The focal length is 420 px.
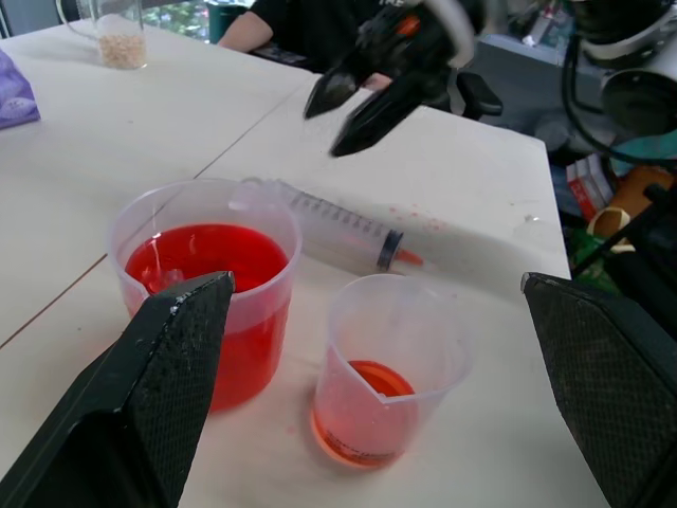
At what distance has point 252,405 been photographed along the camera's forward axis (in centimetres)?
25.3

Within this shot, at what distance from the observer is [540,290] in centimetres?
9.5

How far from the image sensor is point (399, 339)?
9.60 inches

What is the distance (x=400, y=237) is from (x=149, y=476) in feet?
0.997

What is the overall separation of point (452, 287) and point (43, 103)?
0.488 meters

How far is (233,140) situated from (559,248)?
1.242ft

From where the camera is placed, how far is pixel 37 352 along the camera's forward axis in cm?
25.2

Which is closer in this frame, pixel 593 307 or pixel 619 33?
pixel 593 307

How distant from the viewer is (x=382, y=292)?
0.237m

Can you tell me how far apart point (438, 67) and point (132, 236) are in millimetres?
202

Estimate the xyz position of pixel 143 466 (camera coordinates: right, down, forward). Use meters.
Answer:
(-0.029, 0.031, 0.060)

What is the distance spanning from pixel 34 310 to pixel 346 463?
8.81 inches

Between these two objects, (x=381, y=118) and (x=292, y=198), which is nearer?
(x=381, y=118)

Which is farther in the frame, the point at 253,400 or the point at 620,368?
the point at 253,400

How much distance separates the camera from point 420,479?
0.764 ft

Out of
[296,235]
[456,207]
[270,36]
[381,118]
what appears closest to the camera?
[296,235]

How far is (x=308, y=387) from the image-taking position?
27.0 centimetres

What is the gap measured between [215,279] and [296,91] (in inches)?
23.09

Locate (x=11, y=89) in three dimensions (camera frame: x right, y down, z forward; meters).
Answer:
(-0.320, -0.161, 0.401)

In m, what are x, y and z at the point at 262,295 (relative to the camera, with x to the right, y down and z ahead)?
(-0.035, 0.018, 0.189)

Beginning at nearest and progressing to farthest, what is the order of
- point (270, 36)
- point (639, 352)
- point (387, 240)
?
point (639, 352), point (387, 240), point (270, 36)

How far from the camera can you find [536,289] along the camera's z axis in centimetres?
9.7

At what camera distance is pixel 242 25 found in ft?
3.327
